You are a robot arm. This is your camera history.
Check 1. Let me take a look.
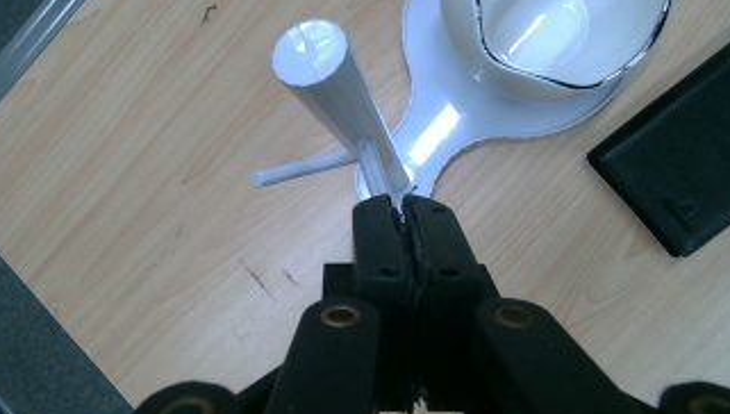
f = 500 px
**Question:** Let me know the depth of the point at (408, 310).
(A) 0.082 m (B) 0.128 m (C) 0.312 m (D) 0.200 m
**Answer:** A

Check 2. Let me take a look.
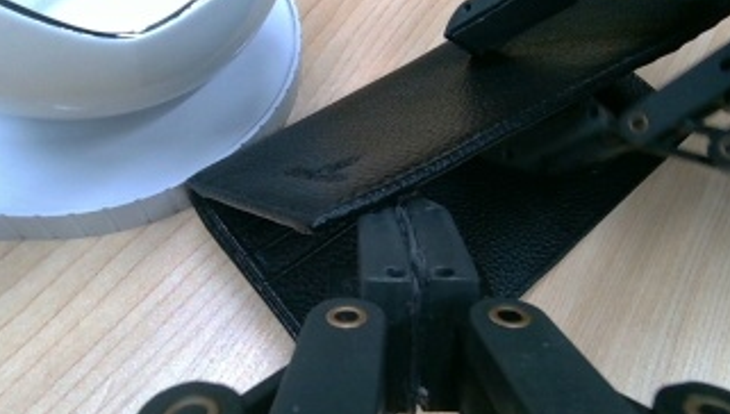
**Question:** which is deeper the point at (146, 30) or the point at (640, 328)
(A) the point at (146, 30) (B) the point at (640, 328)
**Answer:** B

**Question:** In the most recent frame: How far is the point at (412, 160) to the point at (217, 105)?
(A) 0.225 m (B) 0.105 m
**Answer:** B

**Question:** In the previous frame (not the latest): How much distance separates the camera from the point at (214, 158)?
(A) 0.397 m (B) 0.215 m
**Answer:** A

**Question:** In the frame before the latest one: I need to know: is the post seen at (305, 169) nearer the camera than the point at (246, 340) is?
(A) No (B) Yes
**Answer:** B

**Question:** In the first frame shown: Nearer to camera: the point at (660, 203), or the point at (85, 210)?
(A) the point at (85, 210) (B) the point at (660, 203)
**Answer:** B

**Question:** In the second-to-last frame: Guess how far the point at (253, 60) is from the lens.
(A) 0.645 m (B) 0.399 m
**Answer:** B

